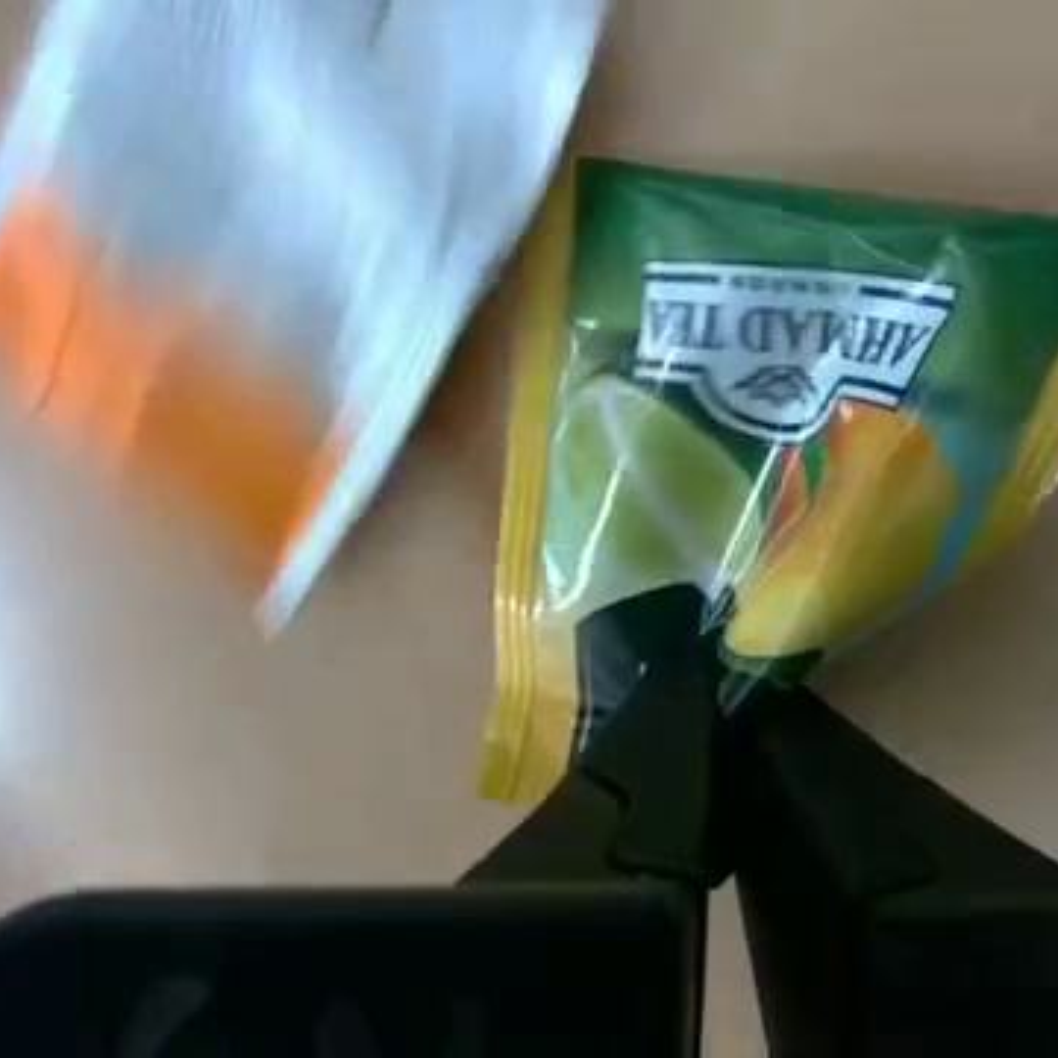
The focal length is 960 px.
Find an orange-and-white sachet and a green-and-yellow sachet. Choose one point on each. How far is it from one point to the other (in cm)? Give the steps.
Orange-and-white sachet: pixel (230, 295), depth ~ 10.3 cm
Green-and-yellow sachet: pixel (803, 412), depth ~ 9.2 cm
Difference across the image ~ 6.2 cm
Depth difference = 10.3 - 9.2 = 1.1 cm
Straight-line distance = sqrt(difference across the image**2 + depth difference**2) = sqrt(6.2**2 + 1.1**2) = 6.3 cm
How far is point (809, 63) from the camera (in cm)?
8.8
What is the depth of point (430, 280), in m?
0.099
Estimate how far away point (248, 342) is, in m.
0.104
